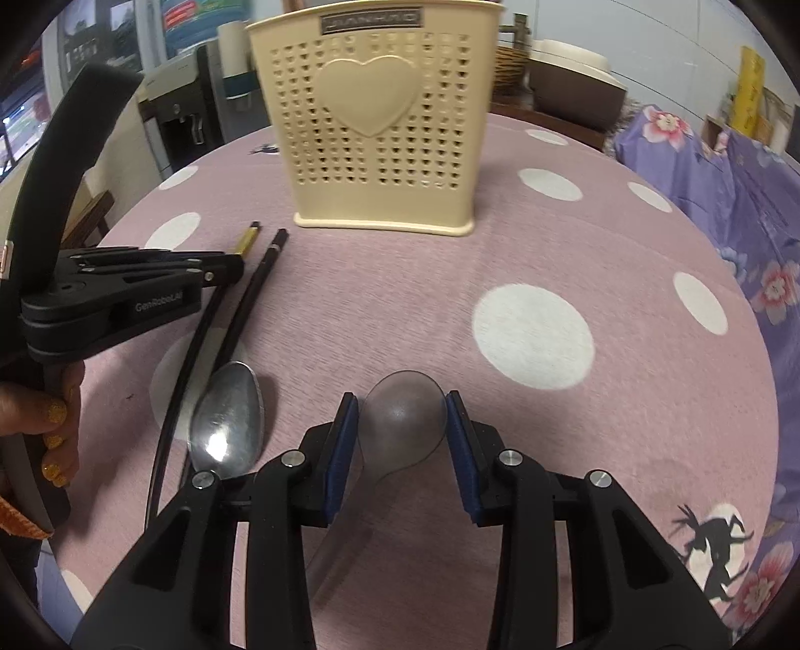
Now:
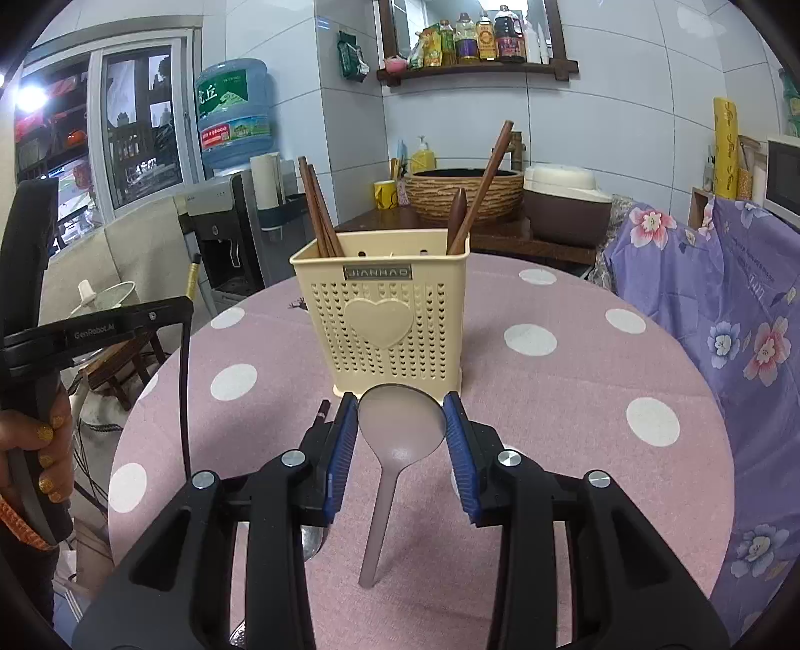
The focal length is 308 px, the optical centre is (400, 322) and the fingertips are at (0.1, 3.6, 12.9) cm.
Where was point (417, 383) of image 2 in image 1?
[414, 196]
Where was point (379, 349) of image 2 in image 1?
[362, 138]
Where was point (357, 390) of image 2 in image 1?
[325, 214]
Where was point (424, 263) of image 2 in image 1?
[442, 6]
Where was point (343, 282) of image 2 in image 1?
[318, 38]
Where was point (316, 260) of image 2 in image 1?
[280, 16]
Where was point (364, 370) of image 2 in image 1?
[337, 178]
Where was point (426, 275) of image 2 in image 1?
[443, 20]
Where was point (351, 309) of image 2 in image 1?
[325, 75]
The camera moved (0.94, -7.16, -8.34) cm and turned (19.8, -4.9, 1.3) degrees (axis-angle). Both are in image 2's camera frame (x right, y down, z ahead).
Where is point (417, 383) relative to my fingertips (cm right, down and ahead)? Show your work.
In image 1: (414, 196)
Lens distortion: too large to triangulate
Estimated depth ≈ 28.4 cm
Right of the camera = (x − centre x) × depth ÷ focal length = (417 − 400) × 28.4 ÷ 308 = 1.6 cm
Down from the camera = (y − centre y) × depth ÷ focal length = (383 − 322) × 28.4 ÷ 308 = 5.6 cm
From the fingertips = (right, down, depth) − fingertips = (1.6, 5.6, 28.4) − (0.1, 3.6, 12.9) = (1.5, 2.0, 15.5) cm
Between the fingers? no
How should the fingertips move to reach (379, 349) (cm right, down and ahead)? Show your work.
In image 1: (362, 138)
Lens distortion: too large to triangulate
Estimated depth ≈ 27.0 cm
Right of the camera = (x − centre x) × depth ÷ focal length = (379 − 400) × 27.0 ÷ 308 = -1.8 cm
Down from the camera = (y − centre y) × depth ÷ focal length = (349 − 322) × 27.0 ÷ 308 = 2.4 cm
From the fingertips = (right, down, depth) − fingertips = (-1.8, 2.4, 27.0) − (0.1, 3.6, 12.9) = (-1.9, -1.2, 14.1) cm
Between the fingers? no
